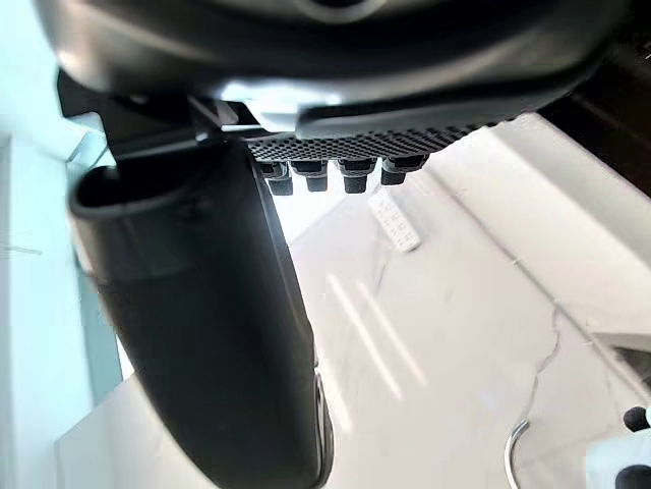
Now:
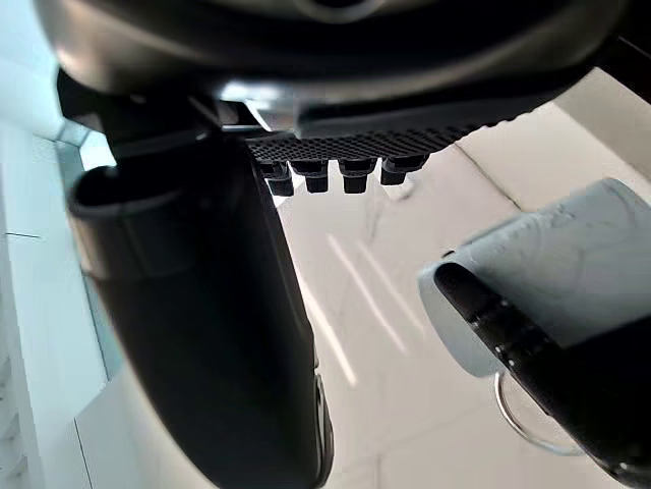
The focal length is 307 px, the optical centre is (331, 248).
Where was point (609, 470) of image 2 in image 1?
out of view
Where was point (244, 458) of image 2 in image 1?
on the gripper
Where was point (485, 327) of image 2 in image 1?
moved
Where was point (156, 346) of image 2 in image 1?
on the gripper
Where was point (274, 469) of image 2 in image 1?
on the gripper
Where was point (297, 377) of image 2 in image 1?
on the gripper
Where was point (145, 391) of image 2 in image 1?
on the gripper
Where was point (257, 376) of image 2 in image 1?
on the gripper
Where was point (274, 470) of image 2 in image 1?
on the gripper
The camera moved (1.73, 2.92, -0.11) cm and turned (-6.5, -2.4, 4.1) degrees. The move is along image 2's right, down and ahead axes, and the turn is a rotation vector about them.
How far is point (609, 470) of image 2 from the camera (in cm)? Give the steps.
Same point in image 1: out of view, so can't triangulate
Estimated depth ≈ 11.8 cm
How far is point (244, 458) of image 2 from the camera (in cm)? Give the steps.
Same point in image 1: it moves with the camera, so can't triangulate
Estimated depth ≈ 6.5 cm
